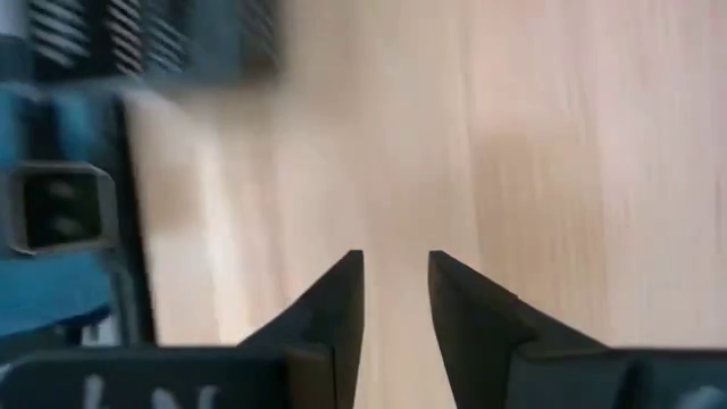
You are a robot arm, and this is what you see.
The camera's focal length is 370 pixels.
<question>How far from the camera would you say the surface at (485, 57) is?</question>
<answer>about 149 mm</answer>
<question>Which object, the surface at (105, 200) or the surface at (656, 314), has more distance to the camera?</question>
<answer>the surface at (105, 200)</answer>
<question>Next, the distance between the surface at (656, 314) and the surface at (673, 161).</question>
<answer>about 57 mm</answer>
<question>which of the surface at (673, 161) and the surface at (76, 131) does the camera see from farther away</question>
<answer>the surface at (76, 131)</answer>
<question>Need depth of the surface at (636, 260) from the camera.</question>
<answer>about 137 mm</answer>
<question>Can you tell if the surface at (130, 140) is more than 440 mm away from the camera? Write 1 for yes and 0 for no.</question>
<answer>0</answer>
